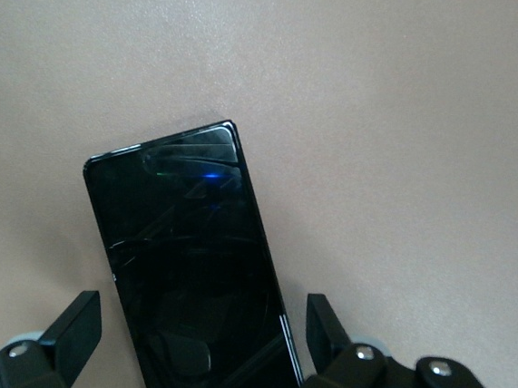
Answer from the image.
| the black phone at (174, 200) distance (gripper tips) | 5 cm |
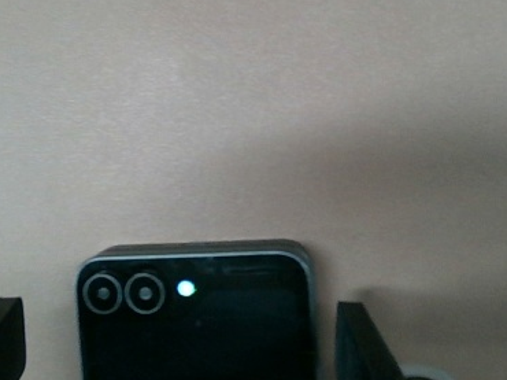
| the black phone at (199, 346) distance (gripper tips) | 1 cm |
